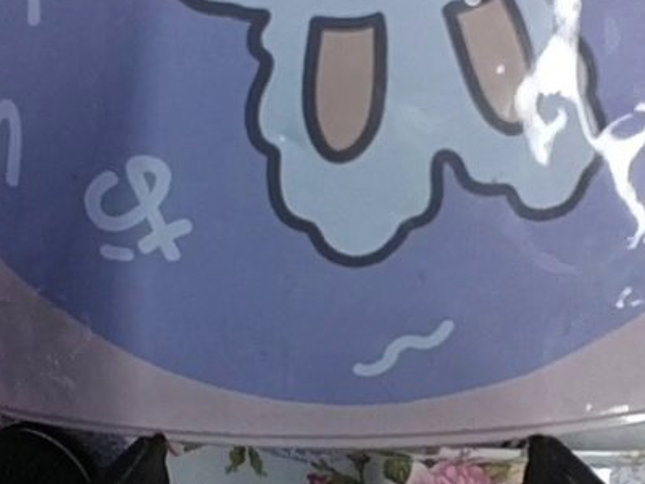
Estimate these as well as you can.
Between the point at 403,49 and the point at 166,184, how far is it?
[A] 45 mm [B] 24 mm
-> A
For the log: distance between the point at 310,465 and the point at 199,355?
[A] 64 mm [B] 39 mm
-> A
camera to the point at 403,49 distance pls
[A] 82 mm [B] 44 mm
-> A
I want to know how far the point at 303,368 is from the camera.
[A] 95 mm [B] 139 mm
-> A
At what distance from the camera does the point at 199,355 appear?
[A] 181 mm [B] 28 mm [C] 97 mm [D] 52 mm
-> C
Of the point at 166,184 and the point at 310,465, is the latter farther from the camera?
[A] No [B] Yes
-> B
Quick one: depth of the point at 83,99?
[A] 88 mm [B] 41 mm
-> A
